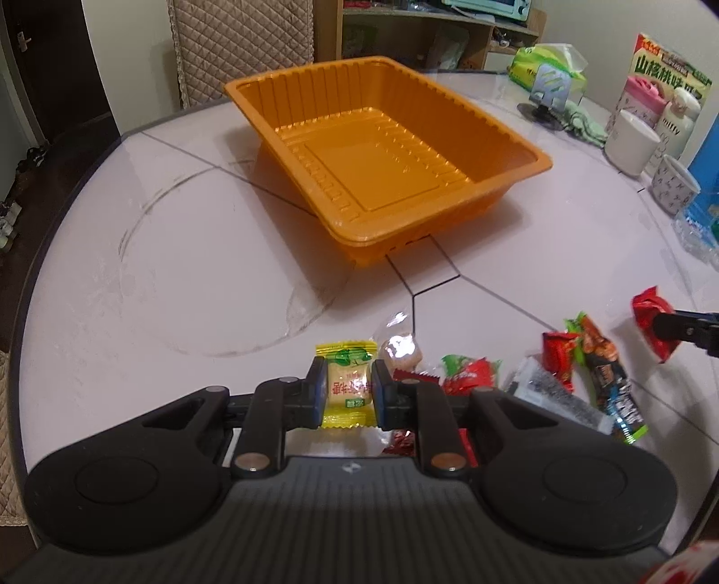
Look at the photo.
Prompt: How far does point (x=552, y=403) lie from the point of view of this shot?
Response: 17.1 cm

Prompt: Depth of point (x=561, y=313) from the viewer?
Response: 23.8 cm

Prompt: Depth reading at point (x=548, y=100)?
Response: 40.2 cm

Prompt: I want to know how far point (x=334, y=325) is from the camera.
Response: 22.5 cm

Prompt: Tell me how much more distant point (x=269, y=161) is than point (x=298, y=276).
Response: 8.0 cm

